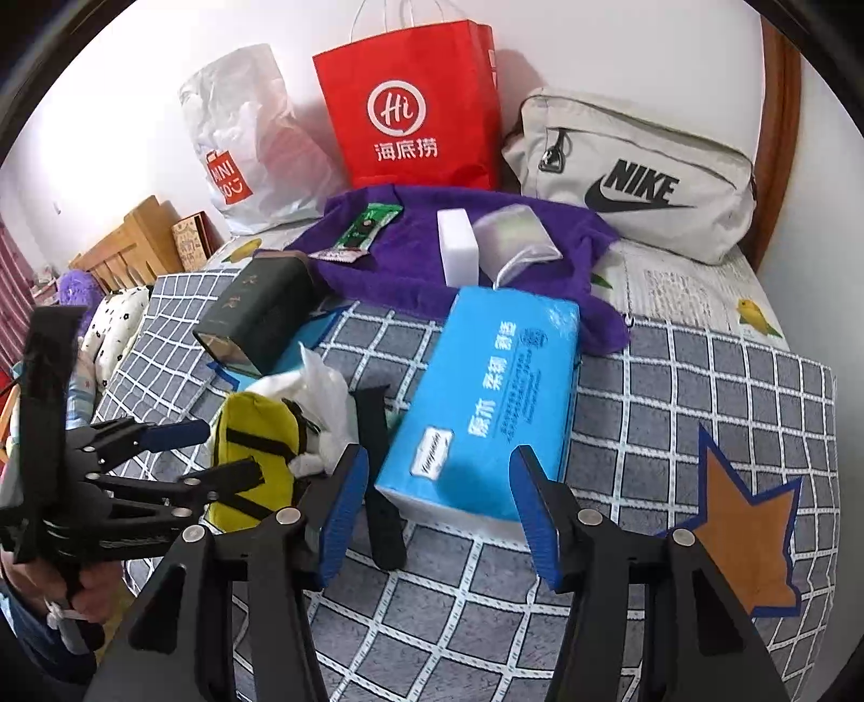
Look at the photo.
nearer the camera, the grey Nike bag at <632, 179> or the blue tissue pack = The blue tissue pack.
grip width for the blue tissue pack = 3.5 inches.
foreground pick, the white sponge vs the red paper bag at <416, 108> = The white sponge.
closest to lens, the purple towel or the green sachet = The purple towel.
